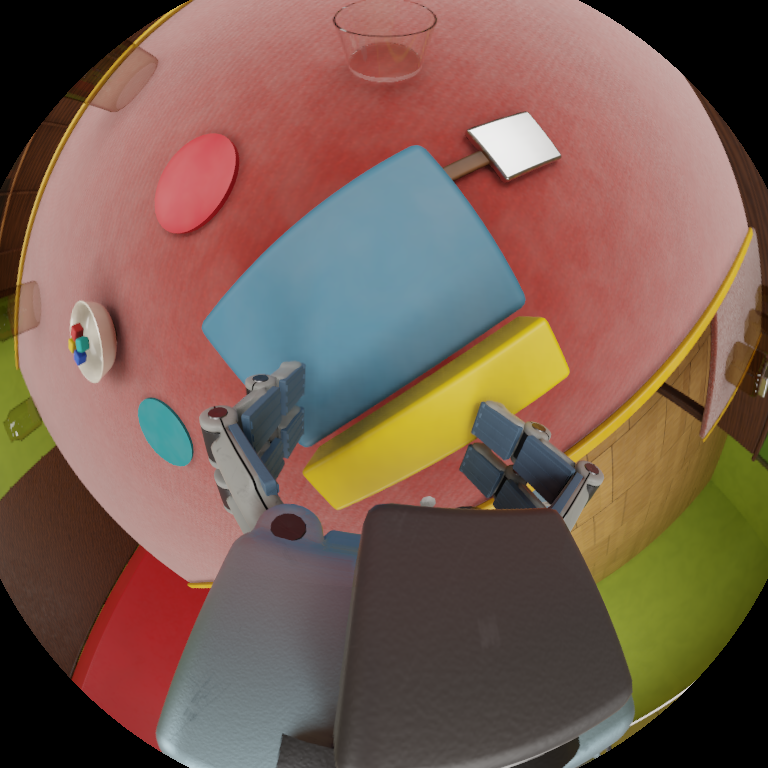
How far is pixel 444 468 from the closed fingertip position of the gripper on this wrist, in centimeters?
18.4

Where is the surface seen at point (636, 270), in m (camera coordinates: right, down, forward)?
(0.319, -0.143, 0.193)

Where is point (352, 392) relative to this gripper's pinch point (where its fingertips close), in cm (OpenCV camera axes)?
(-3.1, -1.4, 2.3)

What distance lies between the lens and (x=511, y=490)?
109mm

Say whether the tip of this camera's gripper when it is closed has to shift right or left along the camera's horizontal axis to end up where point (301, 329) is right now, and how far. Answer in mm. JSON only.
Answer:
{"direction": "left", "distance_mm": 62}

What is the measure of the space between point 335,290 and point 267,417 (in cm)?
8.6

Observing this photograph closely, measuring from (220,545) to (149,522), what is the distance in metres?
0.272

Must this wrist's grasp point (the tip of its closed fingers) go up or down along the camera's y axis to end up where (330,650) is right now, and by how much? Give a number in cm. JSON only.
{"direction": "down", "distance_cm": 2.0}

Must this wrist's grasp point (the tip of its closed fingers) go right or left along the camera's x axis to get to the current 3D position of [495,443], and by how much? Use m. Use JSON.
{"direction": "right", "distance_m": 0.045}

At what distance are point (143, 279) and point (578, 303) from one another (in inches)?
20.08

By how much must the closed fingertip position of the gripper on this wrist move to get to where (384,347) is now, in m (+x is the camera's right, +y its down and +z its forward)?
(-0.010, -0.042, 0.011)

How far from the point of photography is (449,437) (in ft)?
0.466

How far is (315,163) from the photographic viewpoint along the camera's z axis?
171 mm

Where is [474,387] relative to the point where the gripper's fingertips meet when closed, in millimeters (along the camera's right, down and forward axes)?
(38, -18, -15)

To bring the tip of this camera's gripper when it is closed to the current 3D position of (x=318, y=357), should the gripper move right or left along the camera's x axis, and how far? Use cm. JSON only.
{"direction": "left", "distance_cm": 5.2}

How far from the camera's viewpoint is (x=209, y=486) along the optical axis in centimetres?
32.8

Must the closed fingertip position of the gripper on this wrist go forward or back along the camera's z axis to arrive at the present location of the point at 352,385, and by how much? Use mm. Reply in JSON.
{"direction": "forward", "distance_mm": 21}

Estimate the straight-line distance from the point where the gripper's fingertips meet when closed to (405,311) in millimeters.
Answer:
63

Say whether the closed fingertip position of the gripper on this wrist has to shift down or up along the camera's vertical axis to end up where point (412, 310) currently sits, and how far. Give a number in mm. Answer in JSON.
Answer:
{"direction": "up", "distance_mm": 64}

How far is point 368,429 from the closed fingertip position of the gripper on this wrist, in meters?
0.021
